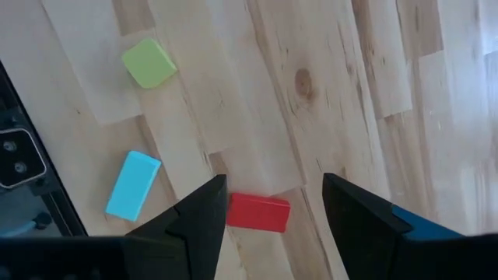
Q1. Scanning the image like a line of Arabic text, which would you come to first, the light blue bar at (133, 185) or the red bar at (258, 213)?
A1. the red bar

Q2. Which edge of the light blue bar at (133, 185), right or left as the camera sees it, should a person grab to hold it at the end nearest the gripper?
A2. right

